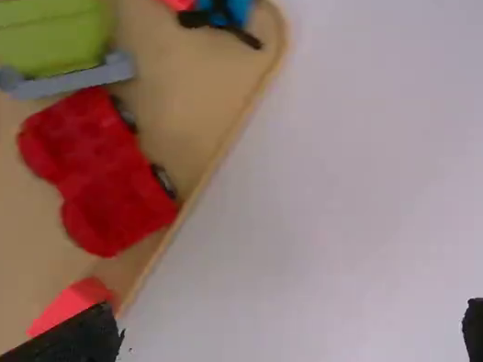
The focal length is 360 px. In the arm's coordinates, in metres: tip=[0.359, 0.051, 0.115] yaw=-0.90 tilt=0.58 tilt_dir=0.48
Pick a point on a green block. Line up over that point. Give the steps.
Green block: at (55, 32)
Going straight down, the gripper lands at: (265, 266)
Error right in the picture ~ -0.108 m
Error up in the picture ~ 0.123 m
Picture right, in the arm's axes = (cos(yaw), sin(yaw)) = (cos(-0.90), sin(-0.90)) = (0.622, -0.783)
Picture up, in the arm's axes = (-sin(yaw), cos(yaw)) = (0.783, 0.622)
Move = error right * picture right + error up * picture up = -0.108 * (0.622, -0.783) + 0.123 * (0.783, 0.622) = (0.029, 0.161) m
Goal = tip + move = (0.359, 0.051) + (0.029, 0.161) = (0.388, 0.212) m
Distance to move = sqrt(0.029**2 + 0.161**2) = 0.164 m
Lined up before the move (within 0.02 m)? 0.164 >= 0.02, so no
